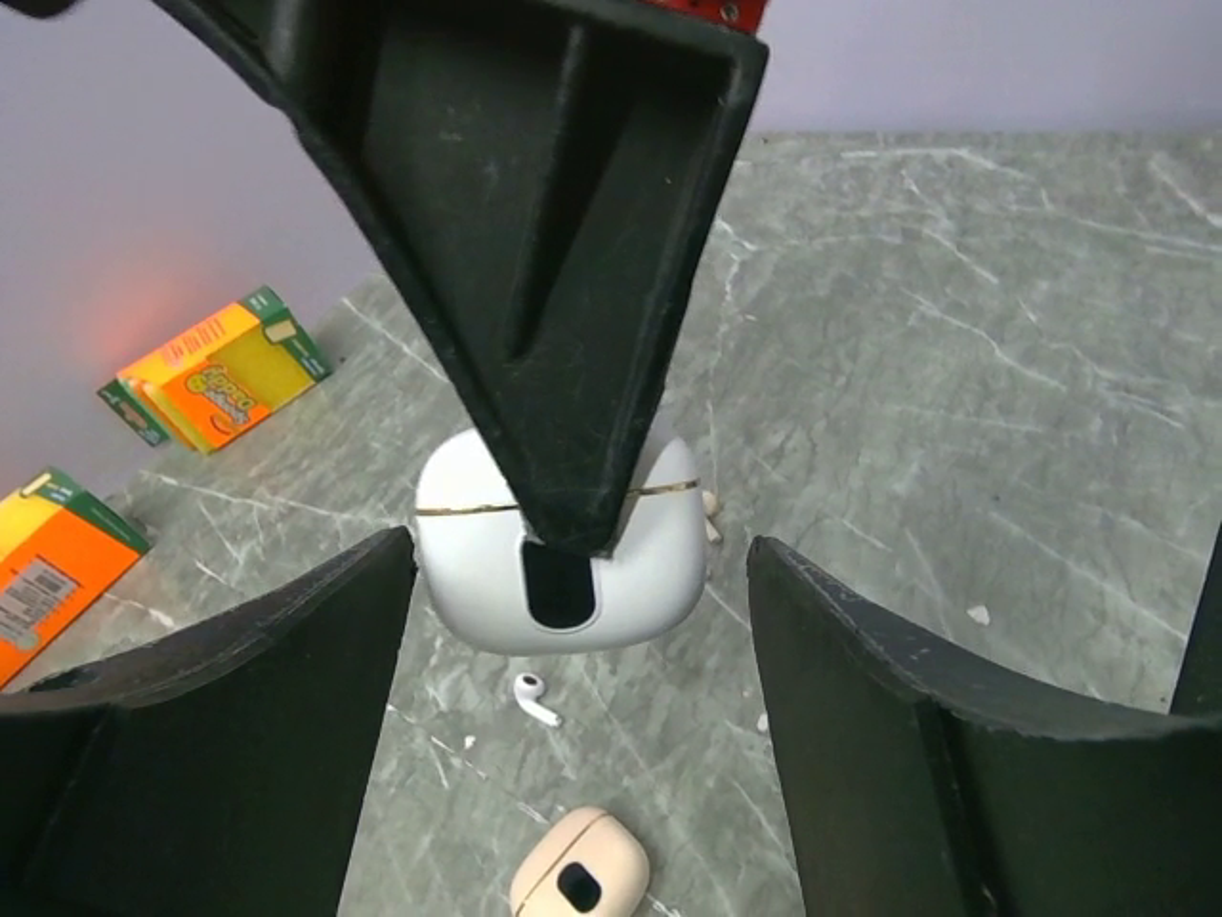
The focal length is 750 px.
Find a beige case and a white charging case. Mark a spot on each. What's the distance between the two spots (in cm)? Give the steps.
Beige case: at (587, 839), depth ≈ 29.1 cm
White charging case: at (516, 597), depth ≈ 13.2 cm
Difference in the image plane ≈ 12.4 cm
Depth difference = 29.1 - 13.2 = 15.9 cm
Straight-line distance = √(difference in the image plane² + depth difference²) = √(12.4² + 15.9²) = 20.2 cm
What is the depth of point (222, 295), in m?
0.66
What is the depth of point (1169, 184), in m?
0.48
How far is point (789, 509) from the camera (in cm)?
39.9
